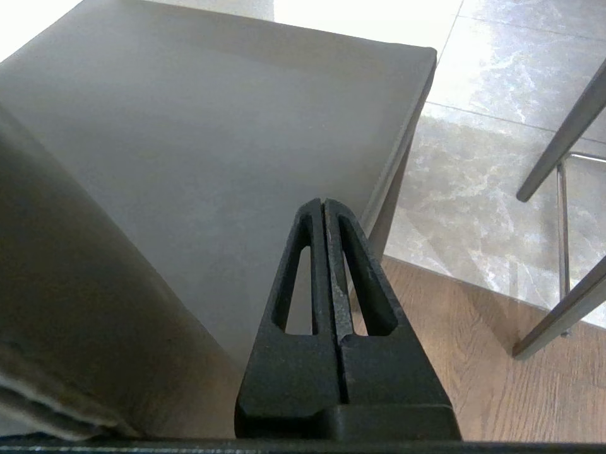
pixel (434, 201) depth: 104.5 cm
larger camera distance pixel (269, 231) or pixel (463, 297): pixel (463, 297)
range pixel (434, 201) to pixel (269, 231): 87.4 cm
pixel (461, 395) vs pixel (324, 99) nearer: pixel (324, 99)
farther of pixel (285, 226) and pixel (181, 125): pixel (181, 125)
